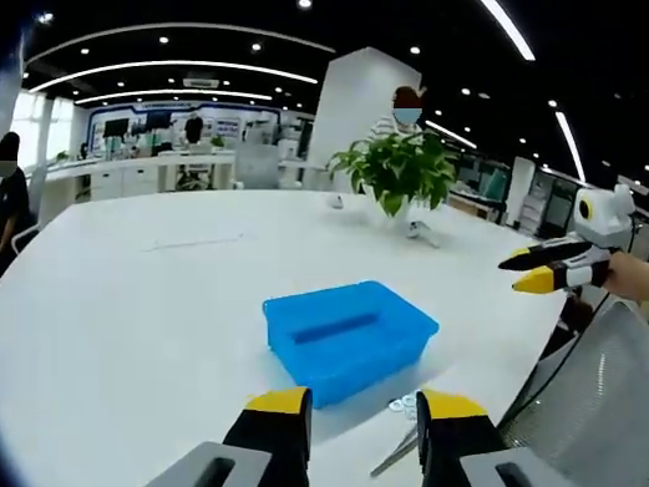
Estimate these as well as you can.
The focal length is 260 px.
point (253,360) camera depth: 0.256 metres
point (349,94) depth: 2.852 metres
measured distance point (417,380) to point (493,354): 0.146 metres
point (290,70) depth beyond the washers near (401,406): 3.712 metres
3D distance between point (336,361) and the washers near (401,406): 0.086 metres
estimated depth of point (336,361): 0.268 metres
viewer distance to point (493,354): 0.294 metres
